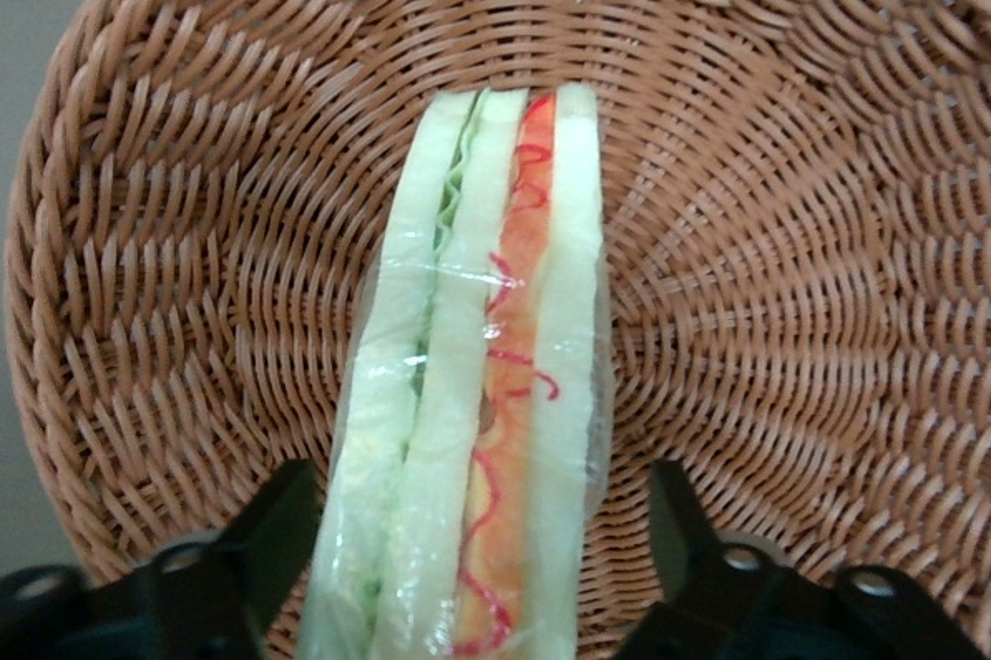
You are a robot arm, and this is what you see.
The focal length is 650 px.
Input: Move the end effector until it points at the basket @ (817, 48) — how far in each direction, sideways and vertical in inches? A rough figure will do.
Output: 4 right; 4 up
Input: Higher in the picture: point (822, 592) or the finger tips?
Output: the finger tips
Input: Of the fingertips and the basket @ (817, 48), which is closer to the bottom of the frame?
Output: the fingertips
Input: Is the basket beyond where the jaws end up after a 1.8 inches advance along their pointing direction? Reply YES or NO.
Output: NO
